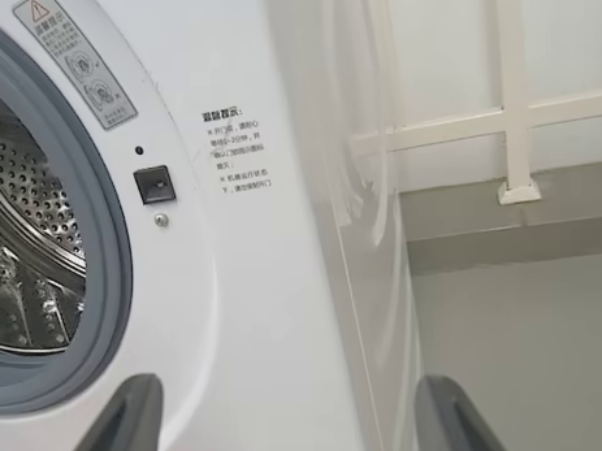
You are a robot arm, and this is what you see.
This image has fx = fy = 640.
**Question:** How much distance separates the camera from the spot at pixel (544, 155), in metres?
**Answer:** 1.207

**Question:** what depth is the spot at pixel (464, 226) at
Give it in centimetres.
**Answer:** 113.6

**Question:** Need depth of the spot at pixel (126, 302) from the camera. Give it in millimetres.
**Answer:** 436

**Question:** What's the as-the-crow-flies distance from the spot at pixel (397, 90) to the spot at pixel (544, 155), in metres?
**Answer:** 0.312

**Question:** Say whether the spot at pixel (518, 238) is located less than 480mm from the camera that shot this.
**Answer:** No.

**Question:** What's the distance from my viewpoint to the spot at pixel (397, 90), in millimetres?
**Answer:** 1120

